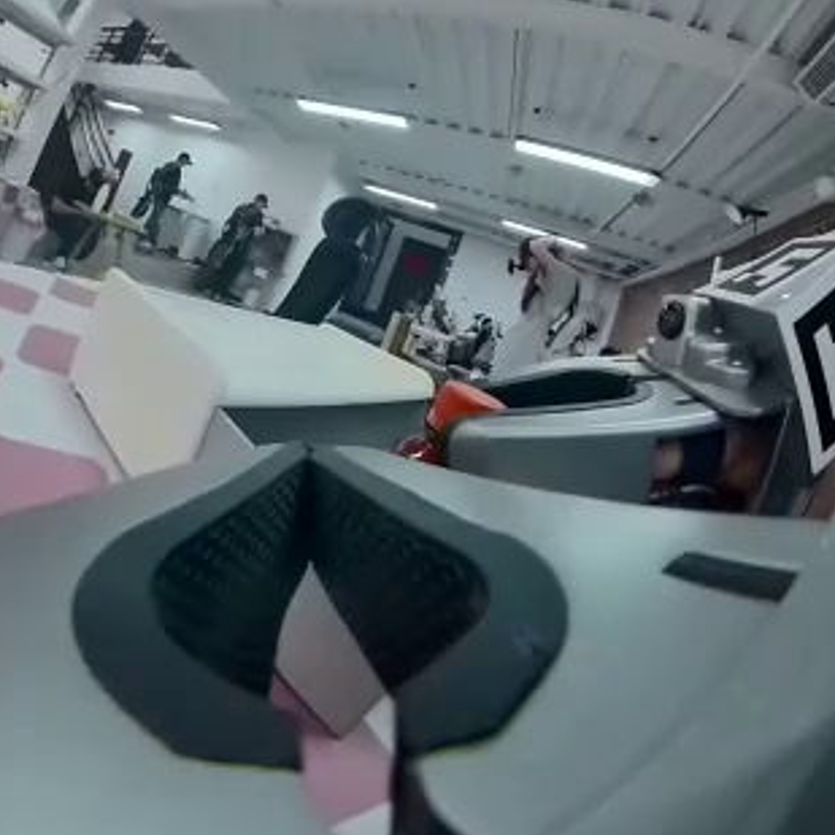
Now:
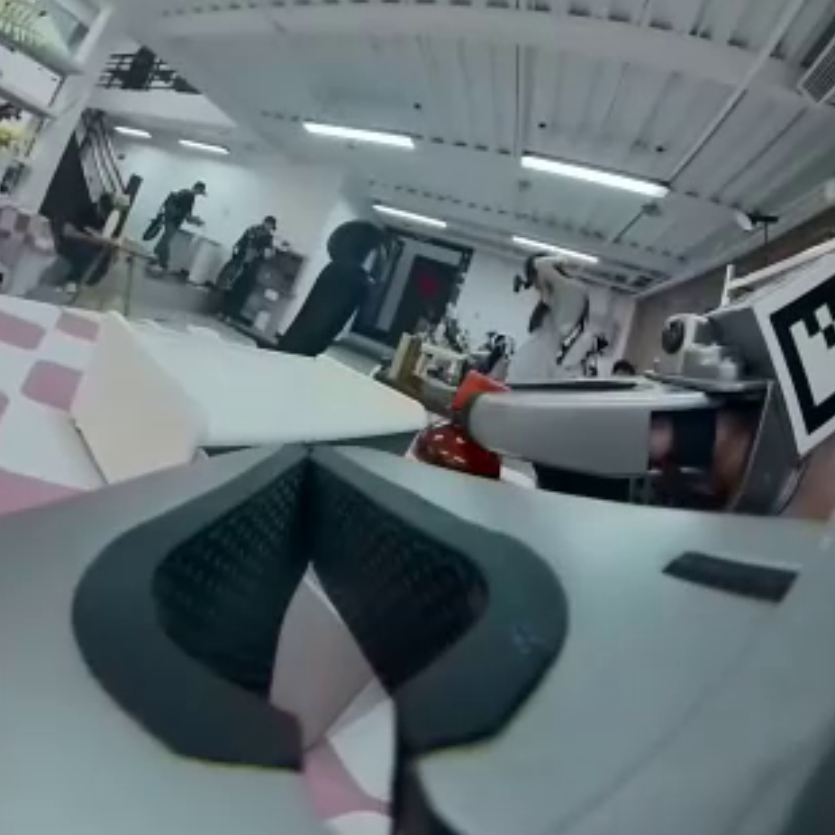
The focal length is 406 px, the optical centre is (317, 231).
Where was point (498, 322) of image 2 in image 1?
[486, 305]
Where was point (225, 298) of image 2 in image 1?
[215, 275]
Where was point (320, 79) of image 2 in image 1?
[314, 57]
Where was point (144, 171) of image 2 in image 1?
[134, 146]
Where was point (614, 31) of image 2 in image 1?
[614, 18]
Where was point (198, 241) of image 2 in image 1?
[188, 218]
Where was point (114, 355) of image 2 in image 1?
[116, 316]
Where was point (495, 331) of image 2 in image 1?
[482, 313]
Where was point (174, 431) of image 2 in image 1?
[186, 390]
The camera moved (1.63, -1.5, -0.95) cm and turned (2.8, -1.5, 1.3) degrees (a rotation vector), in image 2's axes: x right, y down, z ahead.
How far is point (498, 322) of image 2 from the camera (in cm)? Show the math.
In image 1: (486, 305)
Lens distortion: too large to triangulate
Estimated depth ~ 528.9 cm
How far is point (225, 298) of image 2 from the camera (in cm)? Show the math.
In image 1: (215, 275)
Lens distortion: small
Corrected for the turn = (215, 275) rotated by (-2.8, 1.5, -1.3) degrees = (227, 297)
Parallax in x = 227 - 225 = 2 px, too small to triangulate
Estimated depth ~ 521.3 cm
